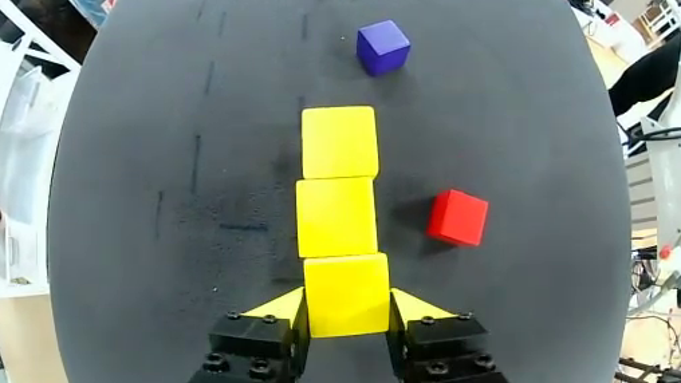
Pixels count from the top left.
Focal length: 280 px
the yellow cubes depth ... 10.4 cm
the yellow cubes - width ... 2.9 cm
the yellow cubes near [338, 216]–the end yellow cube near [346, 293] distance ... 2.9 cm
